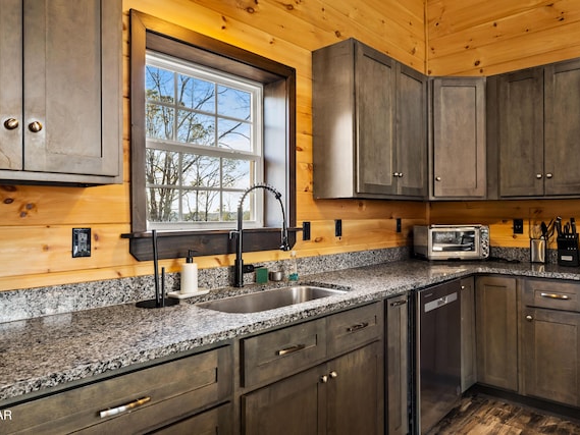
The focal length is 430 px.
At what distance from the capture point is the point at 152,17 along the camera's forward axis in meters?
1.89

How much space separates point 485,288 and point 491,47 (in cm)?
201

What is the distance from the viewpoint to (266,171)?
2601 mm

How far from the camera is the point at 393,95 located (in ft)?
9.39

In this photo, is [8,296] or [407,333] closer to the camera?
[8,296]

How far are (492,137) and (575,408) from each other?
189cm

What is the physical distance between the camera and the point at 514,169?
3.12m

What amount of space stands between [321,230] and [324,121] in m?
0.69

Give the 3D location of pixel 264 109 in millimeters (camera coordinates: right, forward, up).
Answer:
(-156, 2620, 661)

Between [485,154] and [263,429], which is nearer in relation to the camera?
[263,429]

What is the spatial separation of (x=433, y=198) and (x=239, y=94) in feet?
5.55

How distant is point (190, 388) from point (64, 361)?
36cm

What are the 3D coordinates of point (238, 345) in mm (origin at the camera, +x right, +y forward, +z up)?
(-172, 1419, -426)

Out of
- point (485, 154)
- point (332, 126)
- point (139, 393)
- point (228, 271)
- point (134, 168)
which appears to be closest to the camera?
point (139, 393)

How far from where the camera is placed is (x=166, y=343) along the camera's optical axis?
1225 millimetres

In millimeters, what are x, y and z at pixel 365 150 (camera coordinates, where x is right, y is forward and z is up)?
(459, 2603, 410)

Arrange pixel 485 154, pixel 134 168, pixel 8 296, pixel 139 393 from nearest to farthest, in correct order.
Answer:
pixel 139 393 → pixel 8 296 → pixel 134 168 → pixel 485 154

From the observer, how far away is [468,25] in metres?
3.65

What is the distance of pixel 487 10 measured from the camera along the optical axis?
11.6 feet

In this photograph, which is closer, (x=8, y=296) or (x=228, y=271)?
(x=8, y=296)

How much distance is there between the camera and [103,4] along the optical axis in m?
1.42

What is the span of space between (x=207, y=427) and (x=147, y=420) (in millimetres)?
216

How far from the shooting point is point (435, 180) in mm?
3277
